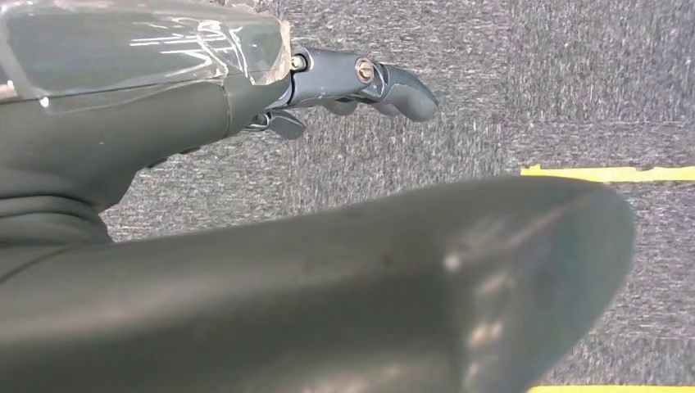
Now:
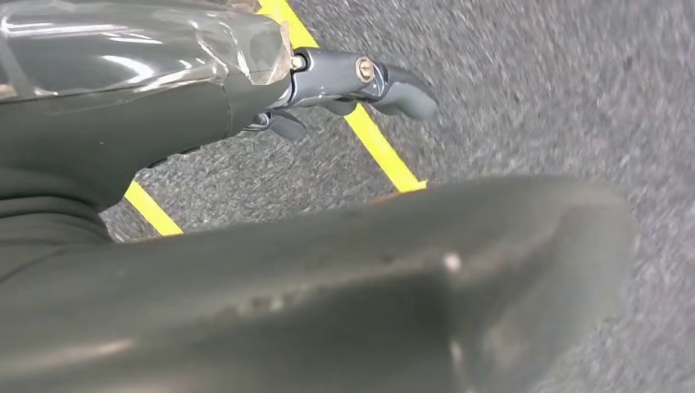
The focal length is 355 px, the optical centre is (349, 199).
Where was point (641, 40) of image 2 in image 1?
[634, 94]
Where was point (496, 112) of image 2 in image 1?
[505, 168]
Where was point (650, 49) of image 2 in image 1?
[644, 102]
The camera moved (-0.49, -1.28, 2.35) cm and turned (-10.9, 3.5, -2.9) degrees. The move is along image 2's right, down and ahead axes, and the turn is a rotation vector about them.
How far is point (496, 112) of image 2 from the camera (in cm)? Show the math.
In image 1: (505, 168)
Lens distortion: small
Corrected for the turn = (505, 168) rotated by (10.9, -3.5, 2.9) degrees = (487, 107)
Shift in x = 487 - 496 = -9 px, too small to triangulate
Estimated depth ≈ 58.2 cm
